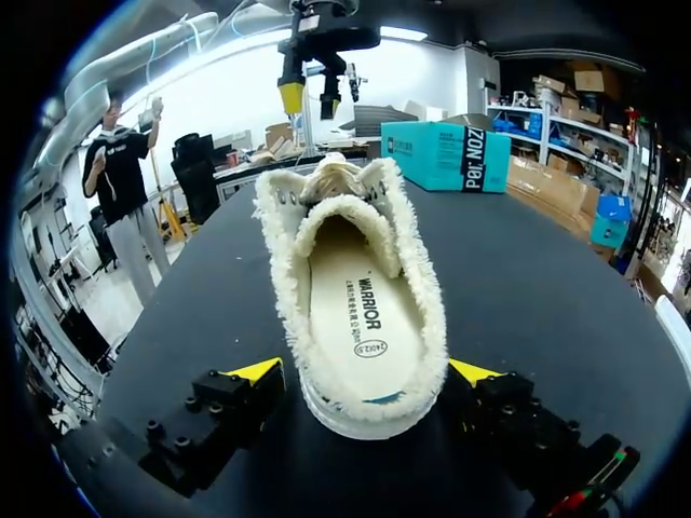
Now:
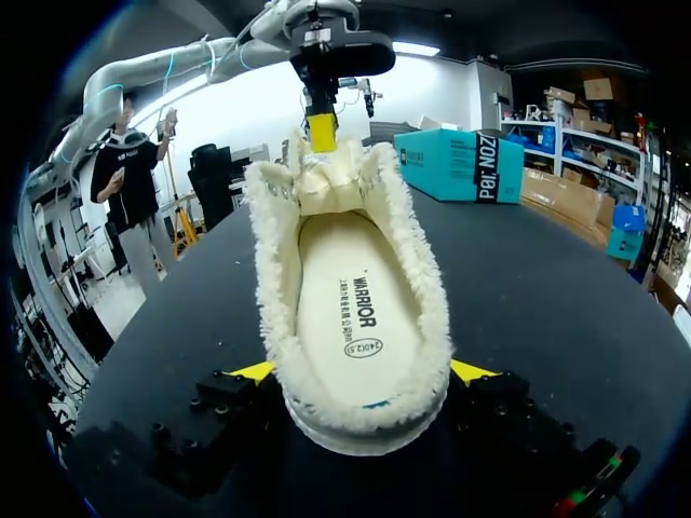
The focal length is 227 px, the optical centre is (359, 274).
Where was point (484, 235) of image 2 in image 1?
[470, 227]
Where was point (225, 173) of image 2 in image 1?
[208, 161]
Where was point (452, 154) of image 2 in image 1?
[441, 146]
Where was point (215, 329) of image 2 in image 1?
[224, 328]
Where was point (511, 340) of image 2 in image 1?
[495, 328]
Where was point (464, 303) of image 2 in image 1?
[453, 294]
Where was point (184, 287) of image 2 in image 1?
[184, 286]
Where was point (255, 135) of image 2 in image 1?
[237, 121]
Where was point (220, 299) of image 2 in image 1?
[224, 297]
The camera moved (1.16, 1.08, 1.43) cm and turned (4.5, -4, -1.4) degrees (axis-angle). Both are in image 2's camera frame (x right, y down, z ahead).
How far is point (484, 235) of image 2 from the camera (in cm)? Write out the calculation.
Same point in image 1: (470, 227)
Lens distortion: too large to triangulate
Depth ~ 26.4 cm
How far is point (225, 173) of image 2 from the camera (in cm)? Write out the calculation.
Same point in image 1: (208, 161)
Lens distortion: too large to triangulate
Depth ~ 148.4 cm
